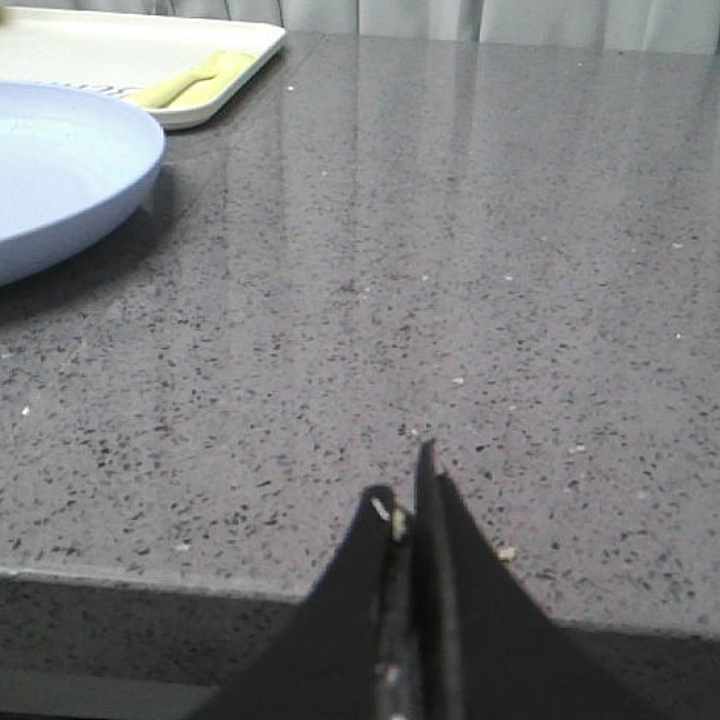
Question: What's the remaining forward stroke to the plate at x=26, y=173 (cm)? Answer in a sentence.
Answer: The approach depth from the fingertips to the plate at x=26, y=173 is about 27.9 centimeters.

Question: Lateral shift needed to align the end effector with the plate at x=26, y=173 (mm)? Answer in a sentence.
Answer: To be in line with the plate at x=26, y=173, the fingertips should slide 186 millimeters to the left.

